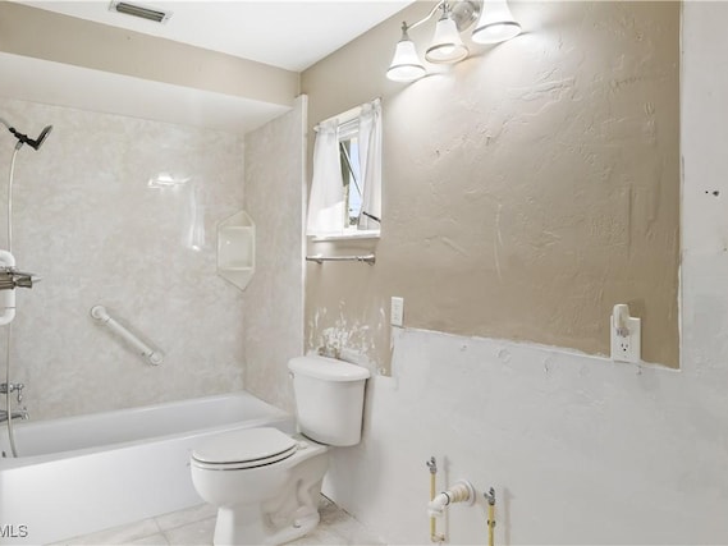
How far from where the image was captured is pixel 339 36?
8.34 ft

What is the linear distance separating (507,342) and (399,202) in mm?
796

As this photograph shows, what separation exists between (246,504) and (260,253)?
1.67m

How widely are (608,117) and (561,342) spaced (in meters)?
0.69

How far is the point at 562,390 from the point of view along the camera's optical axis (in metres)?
1.62

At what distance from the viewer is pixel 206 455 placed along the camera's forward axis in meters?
2.11

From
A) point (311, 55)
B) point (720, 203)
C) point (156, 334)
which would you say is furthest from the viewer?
point (156, 334)

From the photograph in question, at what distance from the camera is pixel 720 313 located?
1.26 meters

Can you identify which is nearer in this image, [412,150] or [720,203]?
[720,203]

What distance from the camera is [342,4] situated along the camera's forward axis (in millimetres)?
2238

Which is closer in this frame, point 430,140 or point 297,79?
point 430,140

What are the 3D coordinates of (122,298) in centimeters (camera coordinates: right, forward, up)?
(-153, 316, -16)

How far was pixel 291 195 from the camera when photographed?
3.03m

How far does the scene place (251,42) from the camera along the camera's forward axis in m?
2.63

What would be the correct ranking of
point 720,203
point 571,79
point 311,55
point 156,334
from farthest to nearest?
point 156,334
point 311,55
point 571,79
point 720,203

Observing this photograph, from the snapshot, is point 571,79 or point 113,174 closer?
point 571,79

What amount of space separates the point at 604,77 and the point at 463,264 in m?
0.77

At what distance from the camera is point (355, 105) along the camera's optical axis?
2.54m

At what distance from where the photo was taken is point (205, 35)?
254 cm

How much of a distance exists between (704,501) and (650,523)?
0.17m

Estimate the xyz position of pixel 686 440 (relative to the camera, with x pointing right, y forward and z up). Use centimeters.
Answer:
(83, 133, -43)

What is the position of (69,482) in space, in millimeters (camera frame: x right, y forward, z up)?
(-1340, 2265, -955)

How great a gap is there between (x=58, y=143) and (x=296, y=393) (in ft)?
6.66
